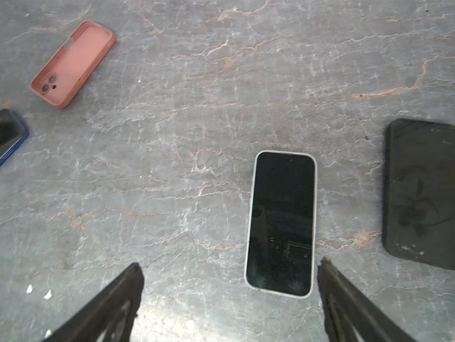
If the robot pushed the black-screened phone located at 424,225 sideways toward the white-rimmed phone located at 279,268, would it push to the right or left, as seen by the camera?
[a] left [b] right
[a]
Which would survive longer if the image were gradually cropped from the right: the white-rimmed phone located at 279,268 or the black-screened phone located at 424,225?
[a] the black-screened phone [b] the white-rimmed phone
[b]
